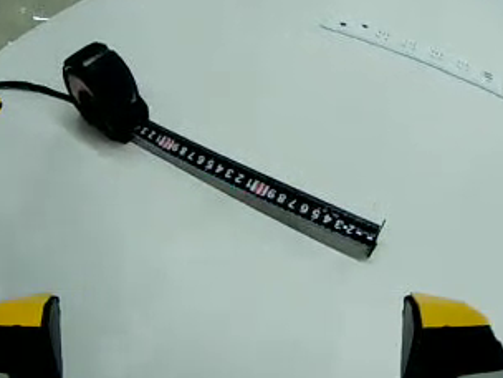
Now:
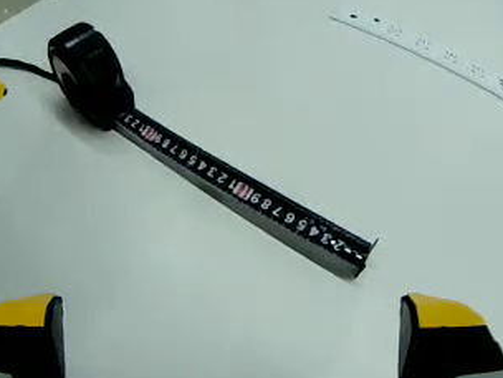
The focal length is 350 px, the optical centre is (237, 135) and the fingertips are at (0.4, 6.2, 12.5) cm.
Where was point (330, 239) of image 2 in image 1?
[342, 224]
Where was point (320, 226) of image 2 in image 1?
[332, 213]
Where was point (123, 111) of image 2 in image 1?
[139, 125]
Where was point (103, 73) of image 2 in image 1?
[119, 90]
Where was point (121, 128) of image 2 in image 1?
[138, 140]
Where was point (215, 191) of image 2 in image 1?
[234, 190]
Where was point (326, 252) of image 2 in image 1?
[340, 236]
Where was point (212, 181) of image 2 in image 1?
[230, 182]
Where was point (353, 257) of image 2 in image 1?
[364, 238]
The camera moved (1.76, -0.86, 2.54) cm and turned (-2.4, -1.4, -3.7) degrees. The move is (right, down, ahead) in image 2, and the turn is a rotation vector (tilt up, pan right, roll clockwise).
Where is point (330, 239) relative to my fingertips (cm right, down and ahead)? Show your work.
Match in image 1: (342, 224)
Lens distortion: small
With the camera's turn undone = (342, 224) rotated by (2.4, 1.4, 3.7) degrees = (345, 216)
Parallax in y = 216 - 239 = -23 px
Pixels from centre = 216 - 135 = 81 px
Depth = (focal length · move down - pixels from centre · move ahead) / parallax = (350 · (-0.86) - 81 · 2.54) / (-23) = (-301 - 205.74) / (-23) = -506.74 / (-23) = 22.0 cm
Right of the camera ≈ 6.1 cm
Down from the camera ≈ 6.9 cm
Offset = (right, down, depth) - fingertips = (6.1, 6.9, 22.0) - (0.4, 6.2, 12.5) = (5.7, 0.7, 9.5) cm
Between the fingers? no
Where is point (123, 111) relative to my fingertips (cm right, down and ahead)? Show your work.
Match in image 1: (139, 125)
Lens distortion: too large to triangulate
Estimated depth ≈ 30.9 cm
Right of the camera ≈ -10.5 cm
Down from the camera ≈ -2.2 cm
Offset = (right, down, depth) - fingertips = (-10.5, -2.2, 30.9) - (0.4, 6.2, 12.5) = (-10.9, -8.4, 18.4) cm
Between the fingers? no
